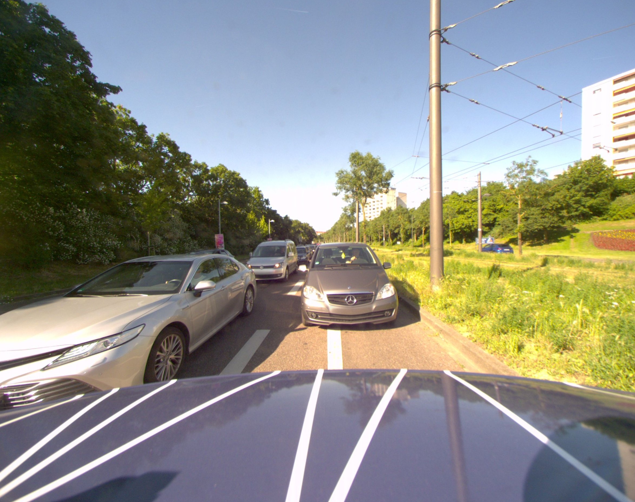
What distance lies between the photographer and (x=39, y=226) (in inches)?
522

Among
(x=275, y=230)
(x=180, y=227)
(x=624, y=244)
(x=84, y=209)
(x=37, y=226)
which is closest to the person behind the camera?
(x=37, y=226)

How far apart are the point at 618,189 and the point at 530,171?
108ft

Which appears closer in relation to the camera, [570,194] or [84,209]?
[84,209]

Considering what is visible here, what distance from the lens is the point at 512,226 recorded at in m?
35.2

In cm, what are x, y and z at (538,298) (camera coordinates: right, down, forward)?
(499, 107, 547)

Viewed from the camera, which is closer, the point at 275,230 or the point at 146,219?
the point at 146,219

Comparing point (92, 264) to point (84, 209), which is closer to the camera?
point (92, 264)

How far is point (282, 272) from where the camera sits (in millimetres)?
10018

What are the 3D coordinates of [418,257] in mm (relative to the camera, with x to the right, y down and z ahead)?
(9472, 547, 22833)

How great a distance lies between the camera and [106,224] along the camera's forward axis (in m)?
17.0

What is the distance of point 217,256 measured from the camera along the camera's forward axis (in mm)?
11309

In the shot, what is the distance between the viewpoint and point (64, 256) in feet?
44.9

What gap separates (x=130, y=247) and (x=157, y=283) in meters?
16.6

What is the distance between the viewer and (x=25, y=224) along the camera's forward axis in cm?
1285

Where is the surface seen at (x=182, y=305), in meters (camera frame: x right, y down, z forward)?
(-1.78, 0.72, 3.30)

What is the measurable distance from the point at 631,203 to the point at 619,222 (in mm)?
2963

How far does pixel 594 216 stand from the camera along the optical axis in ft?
114

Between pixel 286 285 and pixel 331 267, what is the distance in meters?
4.69

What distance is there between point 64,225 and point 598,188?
58.4 metres

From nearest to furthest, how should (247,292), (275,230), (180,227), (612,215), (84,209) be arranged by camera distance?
(247,292) → (84,209) → (180,227) → (612,215) → (275,230)

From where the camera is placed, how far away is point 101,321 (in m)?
2.71

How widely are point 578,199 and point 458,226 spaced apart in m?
17.0
